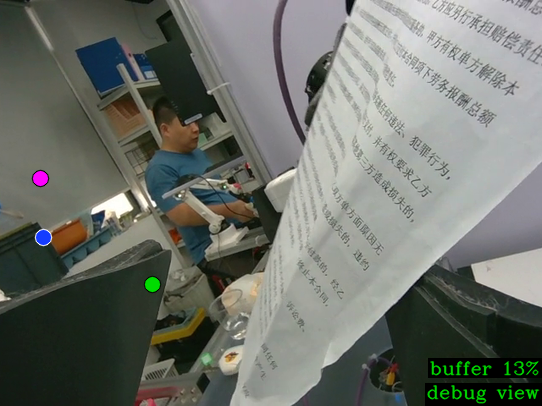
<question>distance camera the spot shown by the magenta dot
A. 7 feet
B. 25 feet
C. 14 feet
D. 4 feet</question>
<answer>A</answer>
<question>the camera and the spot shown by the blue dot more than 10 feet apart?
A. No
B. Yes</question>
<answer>A</answer>
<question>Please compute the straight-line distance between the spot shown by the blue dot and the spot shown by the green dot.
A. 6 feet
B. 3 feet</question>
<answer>A</answer>
